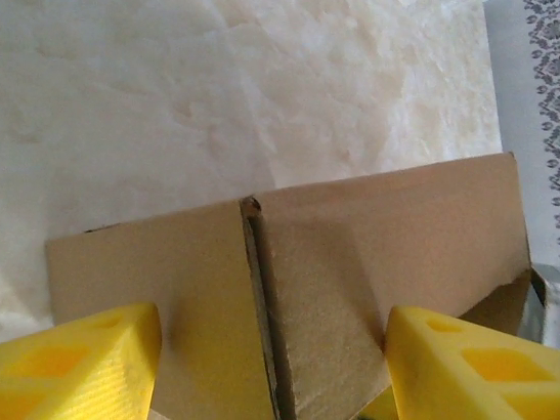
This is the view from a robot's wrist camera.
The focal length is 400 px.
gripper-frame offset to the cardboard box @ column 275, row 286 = 0 centimeters right, 2 centimeters up and 1 centimeter back.
